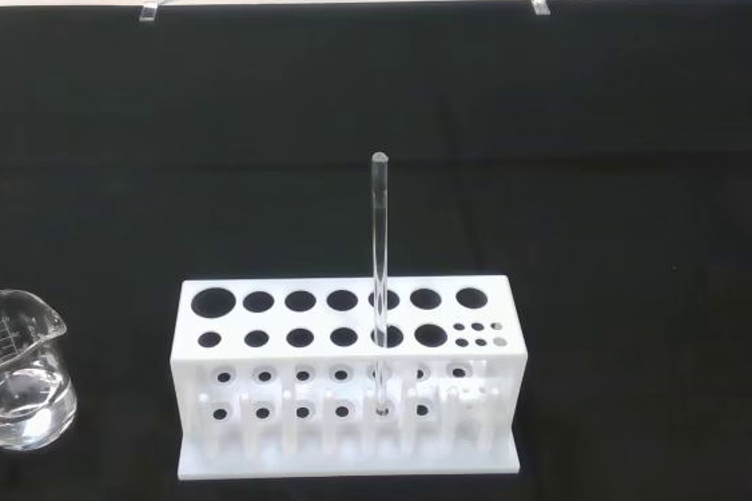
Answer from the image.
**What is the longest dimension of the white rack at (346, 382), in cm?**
Around 22.8 cm, longest side.

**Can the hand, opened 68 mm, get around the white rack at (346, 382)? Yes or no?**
No.

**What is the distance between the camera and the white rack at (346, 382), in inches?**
The depth is 21.3 in.

